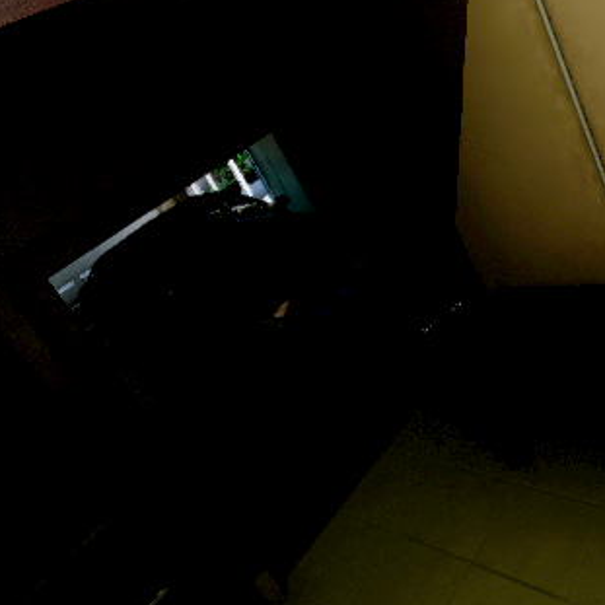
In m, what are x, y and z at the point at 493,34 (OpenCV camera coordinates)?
(0.87, -1.23, 2.64)

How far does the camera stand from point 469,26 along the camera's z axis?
2.69 metres

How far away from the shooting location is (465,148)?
3.16 meters

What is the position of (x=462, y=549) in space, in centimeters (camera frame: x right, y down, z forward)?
(82, 121, 319)

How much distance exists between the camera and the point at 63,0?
53.1 inches

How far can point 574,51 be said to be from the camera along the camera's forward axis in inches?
95.9

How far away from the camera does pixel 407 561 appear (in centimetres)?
332

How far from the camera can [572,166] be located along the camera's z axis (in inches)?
110

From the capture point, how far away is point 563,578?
2.78 meters

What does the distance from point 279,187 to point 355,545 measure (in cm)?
492

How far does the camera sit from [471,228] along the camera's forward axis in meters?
3.49

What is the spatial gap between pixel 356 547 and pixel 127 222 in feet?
7.02

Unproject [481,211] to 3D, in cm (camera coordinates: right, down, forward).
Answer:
(101, -52, 336)

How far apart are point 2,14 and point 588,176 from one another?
246 cm

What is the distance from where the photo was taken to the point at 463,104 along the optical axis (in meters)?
2.98

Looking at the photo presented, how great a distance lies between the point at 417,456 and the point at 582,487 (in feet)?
3.52
